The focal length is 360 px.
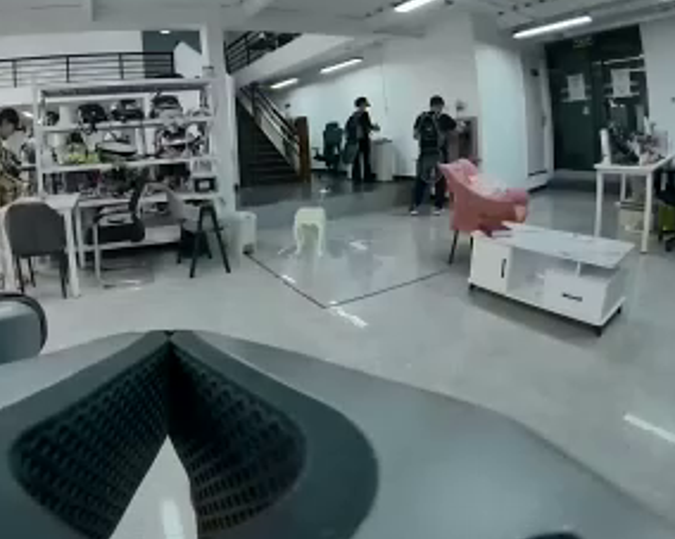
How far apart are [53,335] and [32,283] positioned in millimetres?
1084

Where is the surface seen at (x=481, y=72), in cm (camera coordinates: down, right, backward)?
(-262.9, 227.5, -498.3)

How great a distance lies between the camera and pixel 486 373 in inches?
78.57

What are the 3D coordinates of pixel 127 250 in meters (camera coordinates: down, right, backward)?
(-0.113, -2.267, -3.547)

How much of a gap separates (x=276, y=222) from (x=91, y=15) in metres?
3.52

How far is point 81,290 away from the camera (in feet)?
8.17

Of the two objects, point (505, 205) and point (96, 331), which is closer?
point (96, 331)

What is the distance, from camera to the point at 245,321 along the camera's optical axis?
2.40 meters

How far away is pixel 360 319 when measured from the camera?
252.2 cm

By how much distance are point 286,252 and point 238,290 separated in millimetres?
1034

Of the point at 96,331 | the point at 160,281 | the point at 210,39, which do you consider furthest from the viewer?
the point at 210,39

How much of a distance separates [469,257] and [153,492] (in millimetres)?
3234

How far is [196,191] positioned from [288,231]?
1.37 meters

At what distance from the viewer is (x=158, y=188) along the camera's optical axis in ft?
11.09

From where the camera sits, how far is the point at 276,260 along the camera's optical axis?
11.817 feet

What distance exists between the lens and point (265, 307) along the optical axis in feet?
8.55

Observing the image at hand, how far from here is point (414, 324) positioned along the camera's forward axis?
2487mm

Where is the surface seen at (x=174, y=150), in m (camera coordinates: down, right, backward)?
(-1.217, -1.654, -3.362)

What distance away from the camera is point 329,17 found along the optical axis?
4.44 metres

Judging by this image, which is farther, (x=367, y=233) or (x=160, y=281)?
(x=367, y=233)

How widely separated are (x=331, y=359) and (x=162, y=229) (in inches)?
105.58

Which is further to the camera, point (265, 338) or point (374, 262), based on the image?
point (374, 262)

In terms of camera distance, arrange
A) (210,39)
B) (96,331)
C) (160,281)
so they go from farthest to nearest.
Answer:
1. (210,39)
2. (160,281)
3. (96,331)
